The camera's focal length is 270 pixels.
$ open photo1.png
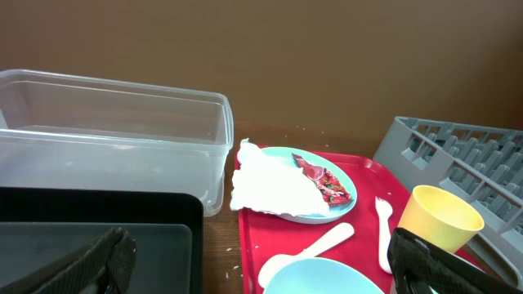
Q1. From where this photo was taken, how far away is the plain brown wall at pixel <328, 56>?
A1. 23.4 inches

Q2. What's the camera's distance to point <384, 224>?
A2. 15.0 inches

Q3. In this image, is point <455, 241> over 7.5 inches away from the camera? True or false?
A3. True

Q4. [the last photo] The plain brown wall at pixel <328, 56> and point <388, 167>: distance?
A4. 10.8 inches

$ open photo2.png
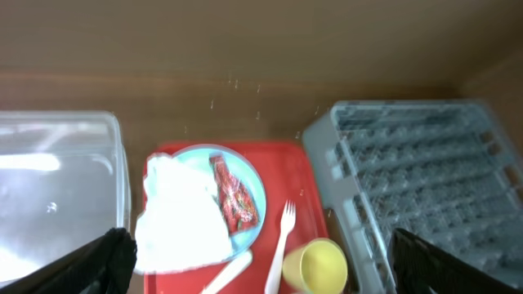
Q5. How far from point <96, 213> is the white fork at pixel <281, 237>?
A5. 11.2 inches

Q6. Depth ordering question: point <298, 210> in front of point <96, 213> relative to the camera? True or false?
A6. False

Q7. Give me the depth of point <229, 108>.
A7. 21.0 inches

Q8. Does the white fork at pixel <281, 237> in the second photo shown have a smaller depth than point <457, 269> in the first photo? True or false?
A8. False

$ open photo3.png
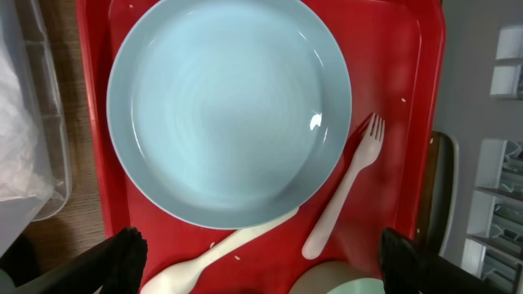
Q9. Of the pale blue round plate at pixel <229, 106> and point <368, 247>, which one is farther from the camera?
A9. Point <368, 247>

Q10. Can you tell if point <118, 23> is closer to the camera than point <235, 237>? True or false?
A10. True

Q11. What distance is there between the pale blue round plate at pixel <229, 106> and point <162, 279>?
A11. 6.1 inches

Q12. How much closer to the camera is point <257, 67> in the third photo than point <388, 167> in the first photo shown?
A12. 12.4 inches

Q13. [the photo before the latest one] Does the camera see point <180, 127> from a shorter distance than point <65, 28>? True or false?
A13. False

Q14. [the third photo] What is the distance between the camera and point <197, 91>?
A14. 7.9 inches

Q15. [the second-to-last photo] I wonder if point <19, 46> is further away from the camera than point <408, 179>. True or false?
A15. False

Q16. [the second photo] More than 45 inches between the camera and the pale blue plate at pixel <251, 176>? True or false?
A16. False

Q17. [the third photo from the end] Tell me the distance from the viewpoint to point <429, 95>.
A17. 27.3 inches

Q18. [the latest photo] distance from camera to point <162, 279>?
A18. 8.7 inches

